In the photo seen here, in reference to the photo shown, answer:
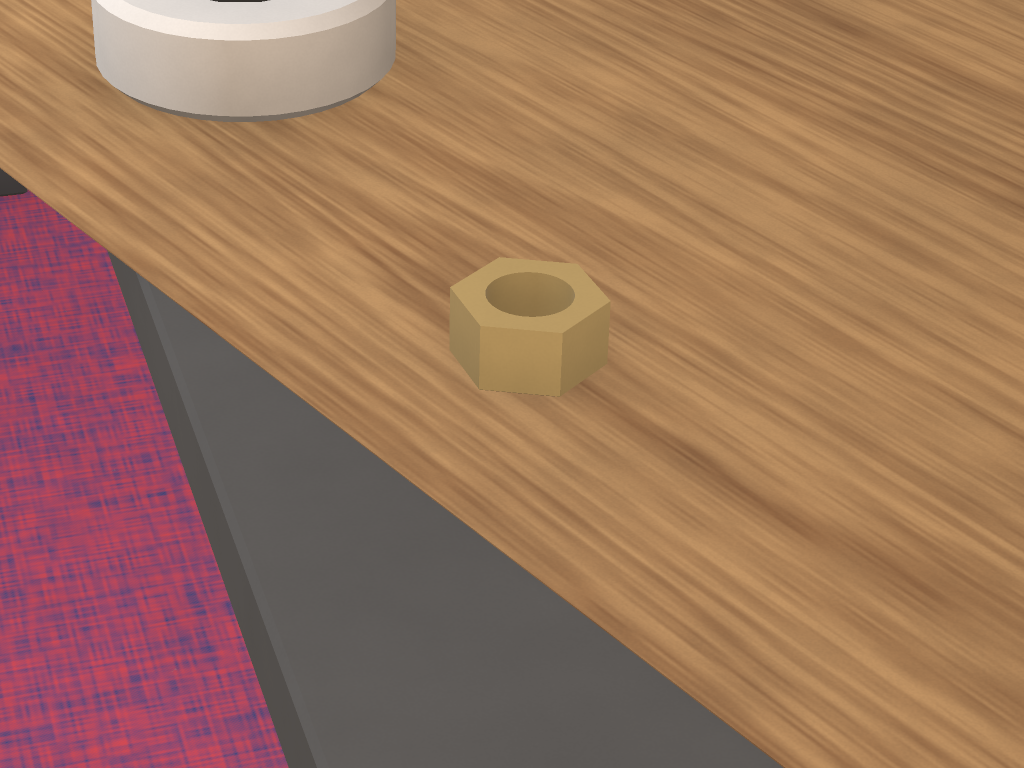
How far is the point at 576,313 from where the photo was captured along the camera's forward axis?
634 mm

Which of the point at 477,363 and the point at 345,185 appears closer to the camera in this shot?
the point at 477,363

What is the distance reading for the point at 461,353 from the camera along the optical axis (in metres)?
0.646

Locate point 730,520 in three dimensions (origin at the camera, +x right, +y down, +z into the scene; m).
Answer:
(0.055, 0.034, 0.589)

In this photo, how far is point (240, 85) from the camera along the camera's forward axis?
76.4 centimetres

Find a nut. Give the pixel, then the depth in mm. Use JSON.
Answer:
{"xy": [529, 326], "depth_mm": 627}

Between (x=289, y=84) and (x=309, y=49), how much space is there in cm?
1.3

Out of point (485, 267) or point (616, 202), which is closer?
point (485, 267)

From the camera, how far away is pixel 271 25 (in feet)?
2.486

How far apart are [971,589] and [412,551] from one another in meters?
0.136

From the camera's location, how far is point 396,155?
0.757 metres

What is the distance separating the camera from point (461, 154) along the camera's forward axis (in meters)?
0.759

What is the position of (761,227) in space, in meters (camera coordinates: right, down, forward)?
(0.077, -0.048, 0.722)

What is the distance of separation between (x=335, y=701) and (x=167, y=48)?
0.305 m

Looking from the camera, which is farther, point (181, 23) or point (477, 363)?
point (181, 23)

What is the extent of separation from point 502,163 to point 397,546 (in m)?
0.211

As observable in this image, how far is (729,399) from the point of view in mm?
637

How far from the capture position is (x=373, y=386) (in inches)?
25.12
